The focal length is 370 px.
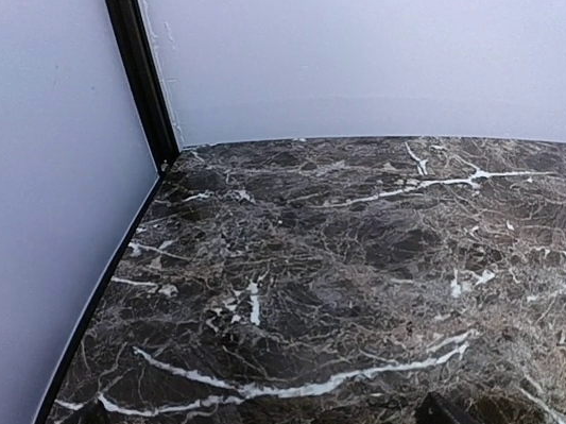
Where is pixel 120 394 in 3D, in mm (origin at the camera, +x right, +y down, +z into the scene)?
(-105, 119, 201)

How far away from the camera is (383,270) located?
26.6cm

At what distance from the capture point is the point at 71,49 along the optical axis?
29.8 cm

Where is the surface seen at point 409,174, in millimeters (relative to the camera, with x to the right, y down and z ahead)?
(131, -39, 363)

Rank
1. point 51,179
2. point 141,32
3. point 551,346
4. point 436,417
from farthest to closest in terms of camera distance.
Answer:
1. point 141,32
2. point 51,179
3. point 551,346
4. point 436,417

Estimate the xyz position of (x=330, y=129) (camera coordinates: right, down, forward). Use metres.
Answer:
(0.063, -0.108, 0.467)

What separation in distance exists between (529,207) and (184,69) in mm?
427

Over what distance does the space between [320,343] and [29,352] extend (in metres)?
0.229

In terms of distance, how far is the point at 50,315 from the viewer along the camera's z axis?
25.8 centimetres

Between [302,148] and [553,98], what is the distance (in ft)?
1.193

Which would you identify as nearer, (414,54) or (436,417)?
(436,417)

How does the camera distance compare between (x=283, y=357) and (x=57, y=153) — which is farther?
(x=57, y=153)

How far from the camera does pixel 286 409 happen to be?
0.189 m

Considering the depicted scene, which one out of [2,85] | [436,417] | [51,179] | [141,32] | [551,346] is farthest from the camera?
[141,32]

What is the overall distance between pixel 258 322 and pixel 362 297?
0.247 ft

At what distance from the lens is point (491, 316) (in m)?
0.221

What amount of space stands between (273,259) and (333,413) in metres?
0.134

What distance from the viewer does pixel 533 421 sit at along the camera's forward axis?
156 millimetres

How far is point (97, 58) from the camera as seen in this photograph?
1.126 feet

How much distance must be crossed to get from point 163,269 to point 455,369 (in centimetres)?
23.5

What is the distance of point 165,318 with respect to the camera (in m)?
0.251

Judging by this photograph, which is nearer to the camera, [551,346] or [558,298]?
[551,346]

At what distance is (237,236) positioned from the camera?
0.315 metres
